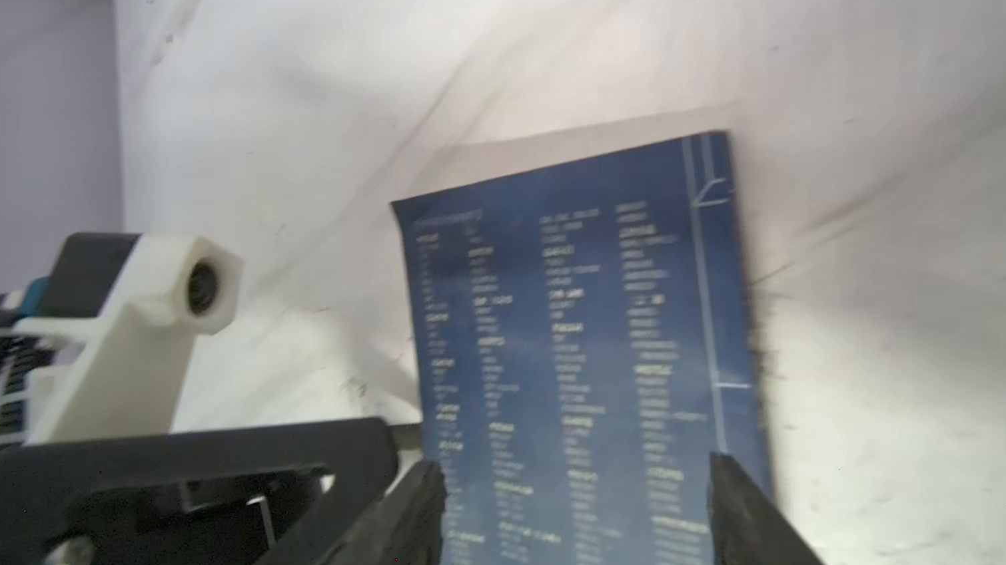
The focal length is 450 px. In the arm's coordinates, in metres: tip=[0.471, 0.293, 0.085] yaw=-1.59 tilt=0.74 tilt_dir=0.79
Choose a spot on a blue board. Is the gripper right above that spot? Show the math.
Blue board: pixel (578, 282)
Spot straight below the gripper: (640, 417)
Offset right in the image ~ -0.018 m
Offset up in the image ~ 0.035 m
Image right, in the arm's axes = (cos(yaw), sin(yaw)) = (cos(-1.59), sin(-1.59)) = (-0.019, -1.000)
Image up, in the arm's axes = (-sin(yaw), cos(yaw)) = (1.000, -0.019)
Move = offset right * image right + offset up * image up = -0.018 * (-0.019, -1.000) + 0.035 * (1.000, -0.019) = (0.035, 0.017) m
Goal = tip + move = (0.471, 0.293) + (0.035, 0.017) = (0.506, 0.310) m
Distance to move = sqrt(0.035**2 + 0.017**2) = 0.039 m
Lined up (within 0.02 m)? 0.039 >= 0.02, so no
